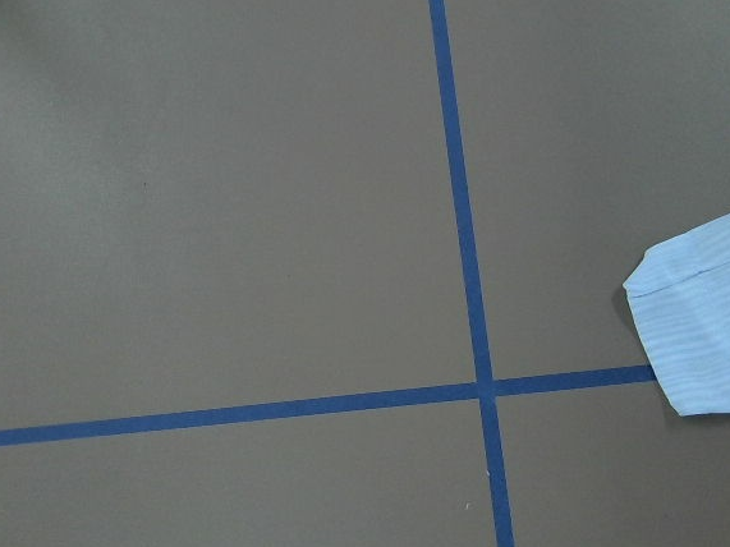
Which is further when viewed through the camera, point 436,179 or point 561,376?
point 436,179

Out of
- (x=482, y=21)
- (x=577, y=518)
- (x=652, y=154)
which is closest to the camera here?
(x=577, y=518)

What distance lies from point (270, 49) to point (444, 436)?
284mm

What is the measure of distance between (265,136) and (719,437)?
1.121 ft

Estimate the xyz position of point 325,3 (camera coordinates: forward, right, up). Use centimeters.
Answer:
(41.6, -2.7, 18.7)

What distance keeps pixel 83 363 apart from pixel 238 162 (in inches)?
6.60

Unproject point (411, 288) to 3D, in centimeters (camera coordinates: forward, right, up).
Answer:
(37.7, 2.9, -0.9)

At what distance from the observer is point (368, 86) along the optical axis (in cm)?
40.2

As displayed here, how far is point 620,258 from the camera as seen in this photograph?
0.36m

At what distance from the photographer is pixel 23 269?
409 millimetres

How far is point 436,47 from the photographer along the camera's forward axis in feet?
1.32

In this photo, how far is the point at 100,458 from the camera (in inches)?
15.15

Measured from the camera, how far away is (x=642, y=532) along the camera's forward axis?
1.127 ft

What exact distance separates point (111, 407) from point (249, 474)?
0.334 feet

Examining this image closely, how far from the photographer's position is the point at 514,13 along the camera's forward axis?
39.9 centimetres

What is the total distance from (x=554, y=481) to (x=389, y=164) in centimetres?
22.3

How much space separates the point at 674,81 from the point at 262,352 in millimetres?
315

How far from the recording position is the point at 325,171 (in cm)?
39.6

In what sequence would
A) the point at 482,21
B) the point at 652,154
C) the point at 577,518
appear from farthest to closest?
the point at 482,21 → the point at 652,154 → the point at 577,518

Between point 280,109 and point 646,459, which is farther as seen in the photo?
point 280,109

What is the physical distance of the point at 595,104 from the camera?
382 mm

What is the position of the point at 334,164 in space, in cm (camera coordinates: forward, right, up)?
(39.6, -2.0, 7.2)
